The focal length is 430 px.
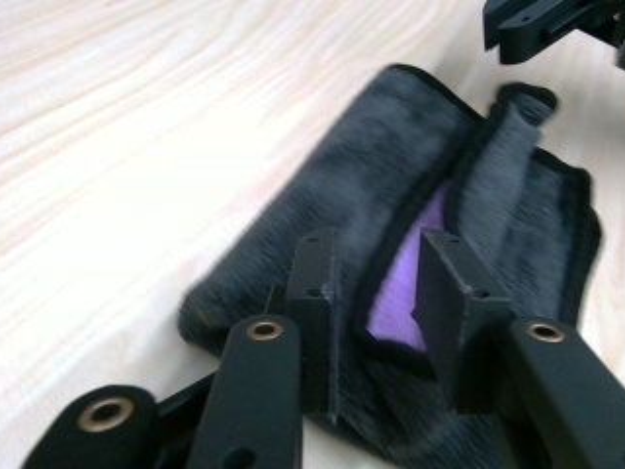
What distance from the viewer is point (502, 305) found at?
2.75 inches

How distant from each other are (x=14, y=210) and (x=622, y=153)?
0.373 metres

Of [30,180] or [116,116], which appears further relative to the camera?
[116,116]

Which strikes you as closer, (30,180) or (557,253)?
(30,180)

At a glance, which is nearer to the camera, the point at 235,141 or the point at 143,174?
the point at 143,174

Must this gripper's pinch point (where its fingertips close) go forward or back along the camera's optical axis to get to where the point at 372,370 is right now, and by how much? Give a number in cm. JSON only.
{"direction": "forward", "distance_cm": 3.8}

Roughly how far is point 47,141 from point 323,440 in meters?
0.186

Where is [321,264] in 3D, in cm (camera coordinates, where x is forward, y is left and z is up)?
(9.0, -0.2, -0.6)

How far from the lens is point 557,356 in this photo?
5.9 centimetres

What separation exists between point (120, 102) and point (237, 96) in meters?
0.063

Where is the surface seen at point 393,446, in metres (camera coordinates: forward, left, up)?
(0.147, -0.029, -0.075)

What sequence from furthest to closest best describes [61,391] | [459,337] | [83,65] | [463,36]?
[463,36], [83,65], [61,391], [459,337]

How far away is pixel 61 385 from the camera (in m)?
0.152

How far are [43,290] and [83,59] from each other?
14.6 cm

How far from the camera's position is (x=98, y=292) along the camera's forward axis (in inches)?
6.82

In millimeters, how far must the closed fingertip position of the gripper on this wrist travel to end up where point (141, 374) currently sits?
101

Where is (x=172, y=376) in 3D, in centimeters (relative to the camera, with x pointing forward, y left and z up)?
(16.0, 5.1, -5.2)

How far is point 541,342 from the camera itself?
0.204 feet

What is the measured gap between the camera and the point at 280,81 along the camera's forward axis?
10.58 inches

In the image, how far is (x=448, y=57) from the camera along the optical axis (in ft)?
1.065

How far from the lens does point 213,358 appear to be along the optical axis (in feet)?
0.544

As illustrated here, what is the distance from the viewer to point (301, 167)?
216mm

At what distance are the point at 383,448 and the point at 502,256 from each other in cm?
11.8

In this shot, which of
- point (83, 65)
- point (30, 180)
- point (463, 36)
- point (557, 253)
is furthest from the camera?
point (463, 36)

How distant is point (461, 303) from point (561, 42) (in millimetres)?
413

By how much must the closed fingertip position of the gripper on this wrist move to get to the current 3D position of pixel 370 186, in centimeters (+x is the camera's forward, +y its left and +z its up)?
(9.8, -1.1, 3.1)

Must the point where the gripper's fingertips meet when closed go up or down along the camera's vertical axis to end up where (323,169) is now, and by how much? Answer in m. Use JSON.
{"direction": "up", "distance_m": 0.040}
